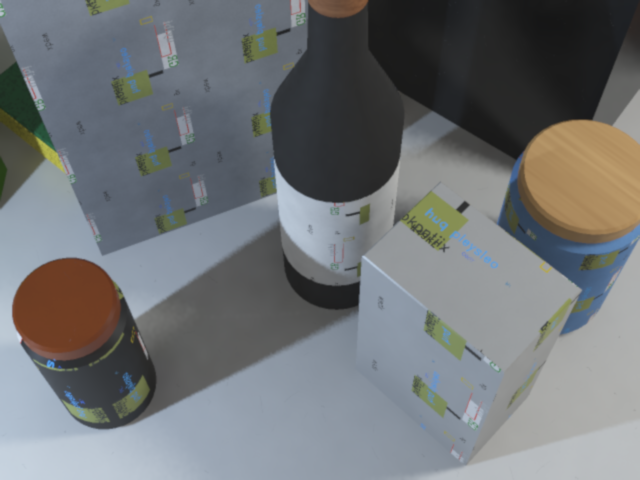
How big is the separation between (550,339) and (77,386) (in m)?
0.276

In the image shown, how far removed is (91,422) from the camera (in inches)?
26.01

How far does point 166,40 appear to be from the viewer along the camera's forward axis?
572mm

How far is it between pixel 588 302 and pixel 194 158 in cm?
27.7

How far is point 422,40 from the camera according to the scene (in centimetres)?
73.7

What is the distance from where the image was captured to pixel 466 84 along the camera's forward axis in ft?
2.438

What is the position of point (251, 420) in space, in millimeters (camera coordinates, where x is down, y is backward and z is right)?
(121, -680, -46)

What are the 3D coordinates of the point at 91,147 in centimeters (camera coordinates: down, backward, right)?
(-5.7, -62.7, -14.1)

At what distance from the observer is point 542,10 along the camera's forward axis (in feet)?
2.083

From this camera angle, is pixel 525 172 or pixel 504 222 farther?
pixel 504 222

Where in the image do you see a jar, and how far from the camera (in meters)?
(577, 206), 0.585 meters

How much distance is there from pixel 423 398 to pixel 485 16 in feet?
0.836

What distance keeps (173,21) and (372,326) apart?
0.697 feet

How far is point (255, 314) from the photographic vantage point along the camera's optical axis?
71.7cm

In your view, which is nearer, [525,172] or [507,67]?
[525,172]

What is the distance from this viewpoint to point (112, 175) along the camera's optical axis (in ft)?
2.167

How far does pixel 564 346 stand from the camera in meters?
0.703
